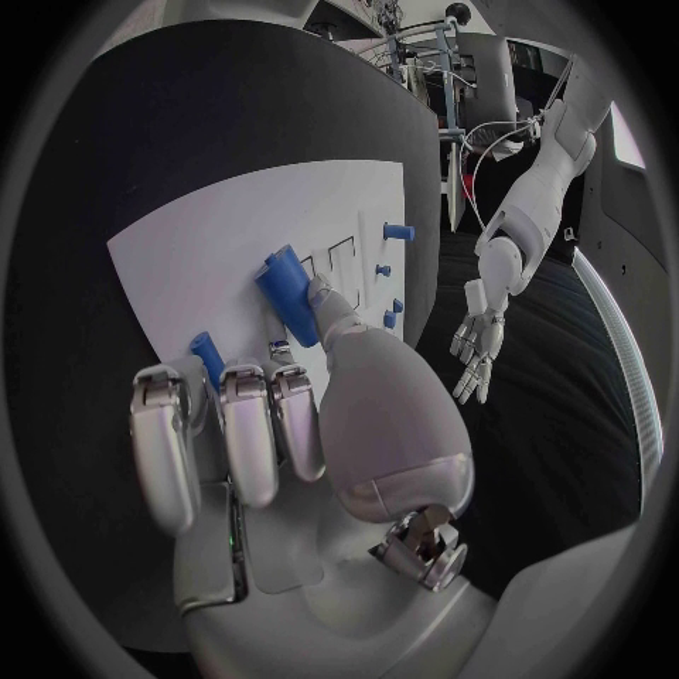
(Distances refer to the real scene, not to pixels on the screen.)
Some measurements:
**Measure the straight-line distance from the spot at pixel (x=262, y=351) to the spot at pixel (x=232, y=171). No need to be exact.**
Measured in 3D, the distance from the spot at pixel (x=262, y=351) to the spot at pixel (x=232, y=171) is 5 in.

**Measure the spot at pixel (x=391, y=241) to the spot at pixel (x=412, y=180), straight line. No need to be exact.**
From the spot at pixel (x=391, y=241) to the spot at pixel (x=412, y=180) it is 6 in.

**Please give distance of the spot at pixel (x=314, y=188) from the spot at pixel (x=190, y=227). No need to be exact.**
distance from the spot at pixel (x=314, y=188) to the spot at pixel (x=190, y=227) is roughly 4 in

